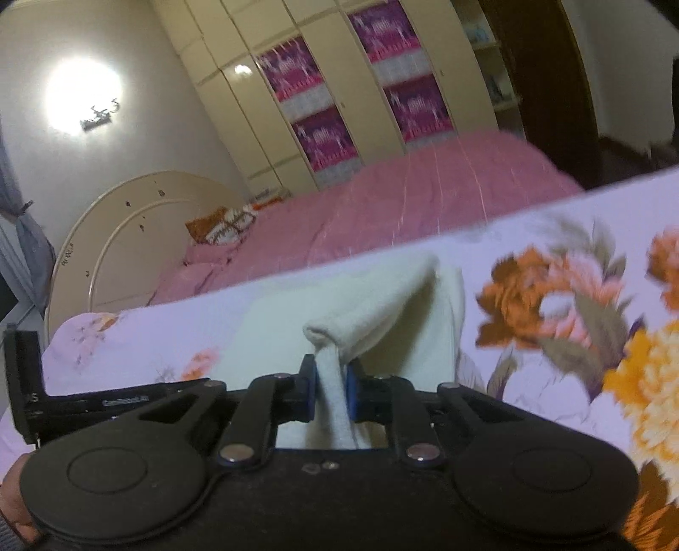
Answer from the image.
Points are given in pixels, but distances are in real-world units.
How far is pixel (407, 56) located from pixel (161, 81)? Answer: I'd say 1.82 metres.
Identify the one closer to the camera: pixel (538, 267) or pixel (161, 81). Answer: Pixel (538, 267) sits closer.
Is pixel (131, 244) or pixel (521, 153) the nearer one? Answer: Pixel (521, 153) sits closer.
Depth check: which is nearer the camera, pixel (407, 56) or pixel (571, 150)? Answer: That would be pixel (407, 56).
